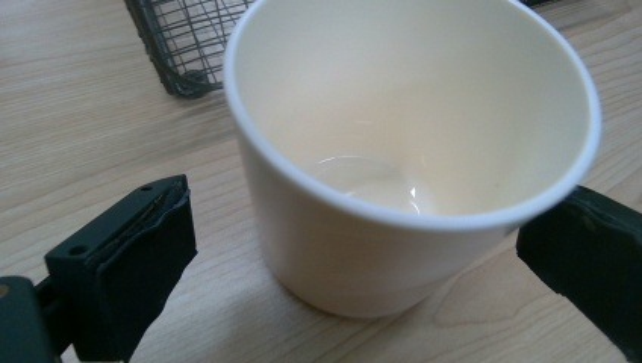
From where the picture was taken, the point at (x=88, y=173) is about 16.3 cm away.
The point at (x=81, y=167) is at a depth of 16.5 cm.
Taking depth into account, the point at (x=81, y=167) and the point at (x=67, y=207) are 2.2 cm apart.
